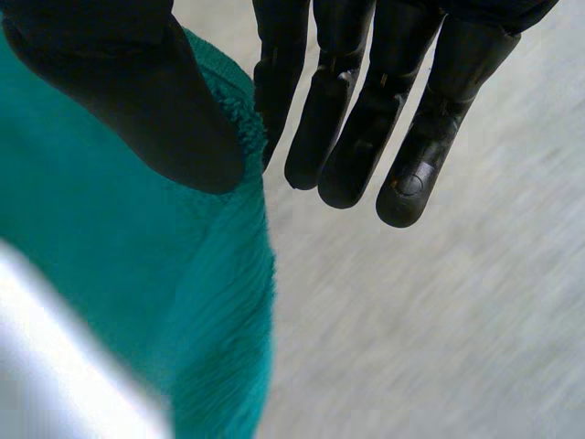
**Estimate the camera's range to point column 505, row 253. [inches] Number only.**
25.0

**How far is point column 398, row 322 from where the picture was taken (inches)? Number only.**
24.4

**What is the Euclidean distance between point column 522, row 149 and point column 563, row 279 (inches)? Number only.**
9.5

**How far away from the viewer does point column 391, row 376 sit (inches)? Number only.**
23.9

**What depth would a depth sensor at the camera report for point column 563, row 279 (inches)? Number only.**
24.7

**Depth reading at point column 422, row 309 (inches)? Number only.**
24.6

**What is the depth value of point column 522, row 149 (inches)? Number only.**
26.0

